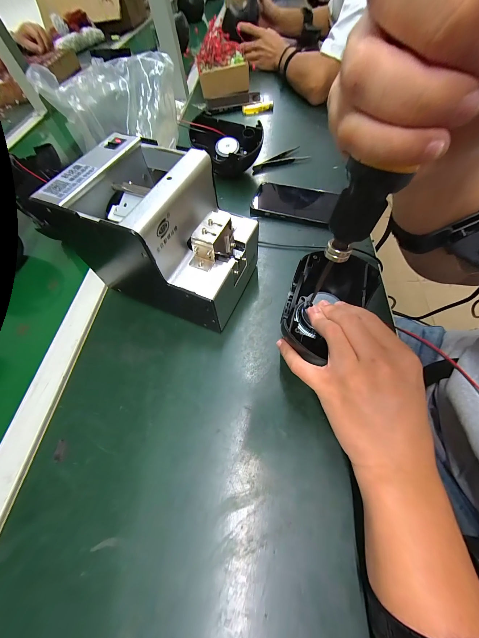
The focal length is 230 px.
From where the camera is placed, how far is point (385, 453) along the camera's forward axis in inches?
6.40

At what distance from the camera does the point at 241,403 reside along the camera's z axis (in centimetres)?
25.0

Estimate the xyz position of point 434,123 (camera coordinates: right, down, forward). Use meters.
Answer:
(0.076, -0.076, 0.088)

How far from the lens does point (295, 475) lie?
0.706 feet

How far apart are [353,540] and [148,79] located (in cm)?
51.7

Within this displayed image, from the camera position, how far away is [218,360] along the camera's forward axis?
276 millimetres

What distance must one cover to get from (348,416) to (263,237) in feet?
0.947

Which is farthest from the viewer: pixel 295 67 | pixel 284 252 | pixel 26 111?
pixel 26 111

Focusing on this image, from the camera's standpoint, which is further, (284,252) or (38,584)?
(284,252)

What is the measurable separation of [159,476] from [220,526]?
0.234ft

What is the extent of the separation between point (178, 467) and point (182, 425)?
1.49 inches

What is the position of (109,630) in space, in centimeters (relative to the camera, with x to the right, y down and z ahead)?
(-10.3, 24.8, 18.0)

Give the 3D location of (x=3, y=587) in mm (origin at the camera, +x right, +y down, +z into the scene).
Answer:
(-200, 228, 192)

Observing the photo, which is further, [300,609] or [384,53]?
[300,609]

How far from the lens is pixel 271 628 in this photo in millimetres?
172

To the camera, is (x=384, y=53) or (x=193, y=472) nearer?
(x=384, y=53)

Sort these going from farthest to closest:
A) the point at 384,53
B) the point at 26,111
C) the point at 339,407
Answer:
the point at 26,111 > the point at 339,407 > the point at 384,53

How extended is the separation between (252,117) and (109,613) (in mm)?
870

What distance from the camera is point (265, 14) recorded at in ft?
2.504

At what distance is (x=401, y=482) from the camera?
157 mm

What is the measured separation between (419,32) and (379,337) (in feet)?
0.521

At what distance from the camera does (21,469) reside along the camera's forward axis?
232 mm

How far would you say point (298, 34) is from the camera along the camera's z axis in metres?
0.821
